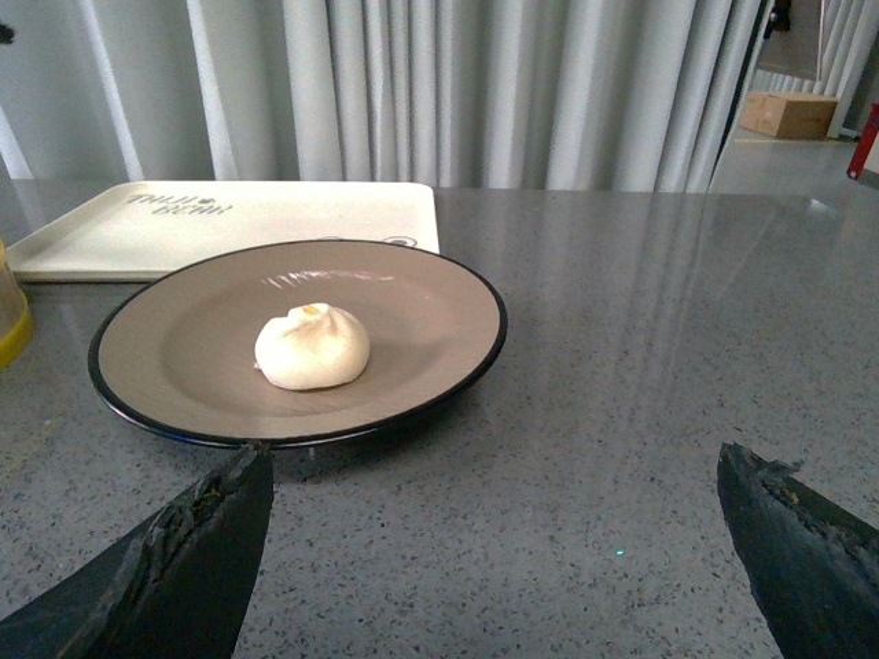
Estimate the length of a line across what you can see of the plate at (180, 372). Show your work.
True size ≈ 20.9 cm
Opposite edges: (89, 374), (505, 316)
Size in the image = sqrt((505 - 89)^2 + (374 - 316)^2) = 420 px
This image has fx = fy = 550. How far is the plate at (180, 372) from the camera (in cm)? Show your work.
Distance = focal length * true size / size in the image = 550 * 20.9 / 420 = 27.4 cm
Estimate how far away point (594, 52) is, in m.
0.640
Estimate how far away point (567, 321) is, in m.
0.408
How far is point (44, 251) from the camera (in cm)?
50.4
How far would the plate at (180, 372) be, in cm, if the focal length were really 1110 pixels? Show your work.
Distance = focal length * true size / size in the image = 1110 * 20.9 / 420 = 55.2 cm
